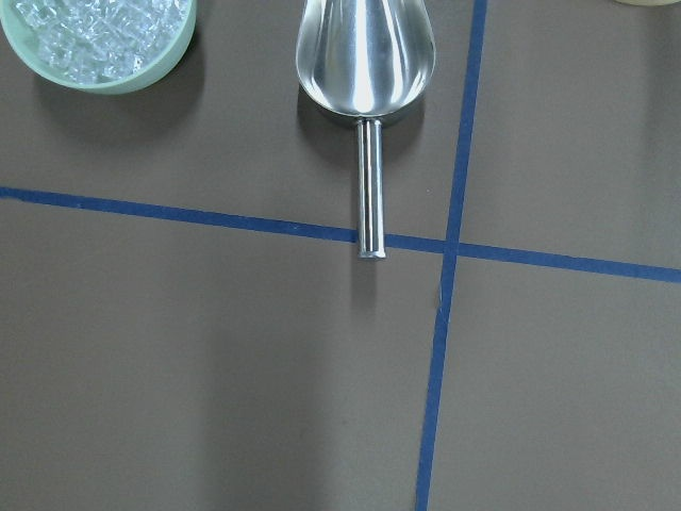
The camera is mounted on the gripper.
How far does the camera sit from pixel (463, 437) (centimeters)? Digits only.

36.0

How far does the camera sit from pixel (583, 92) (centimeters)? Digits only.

37.3

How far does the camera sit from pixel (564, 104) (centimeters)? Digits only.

37.2

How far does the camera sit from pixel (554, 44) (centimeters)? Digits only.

37.6

